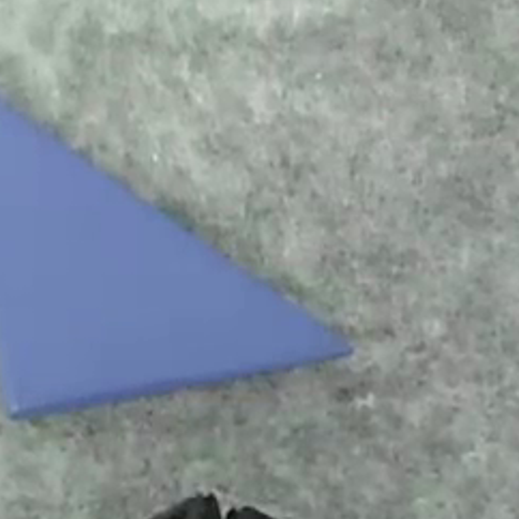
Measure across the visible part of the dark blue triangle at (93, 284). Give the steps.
Actual size ≈ 3.2 cm
Edge pixels: (9, 408), (149, 204)
Size in the image = sqrt((149 - 9)^2 + (408 - 204)^2) = 247 px
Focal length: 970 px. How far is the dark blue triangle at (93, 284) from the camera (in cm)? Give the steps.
Depth = focal length * actual size / size in the image = 970 * 3.2 / 247 = 12.6 cm
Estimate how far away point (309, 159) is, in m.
0.144
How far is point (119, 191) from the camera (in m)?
0.129
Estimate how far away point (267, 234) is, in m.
0.142
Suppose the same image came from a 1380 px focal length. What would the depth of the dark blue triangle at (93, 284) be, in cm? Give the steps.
Depth = focal length * actual size / size in the image = 1380 * 3.2 / 247 = 17.9 cm
